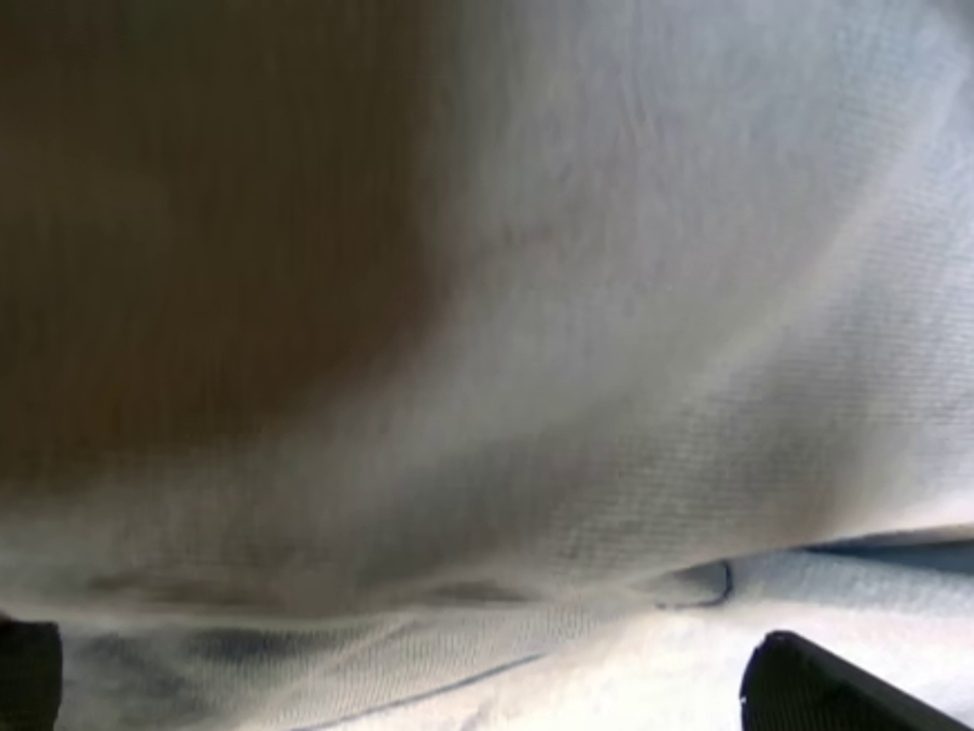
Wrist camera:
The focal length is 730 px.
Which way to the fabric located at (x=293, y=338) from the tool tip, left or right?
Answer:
left
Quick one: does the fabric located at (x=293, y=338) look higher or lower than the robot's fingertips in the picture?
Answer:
higher
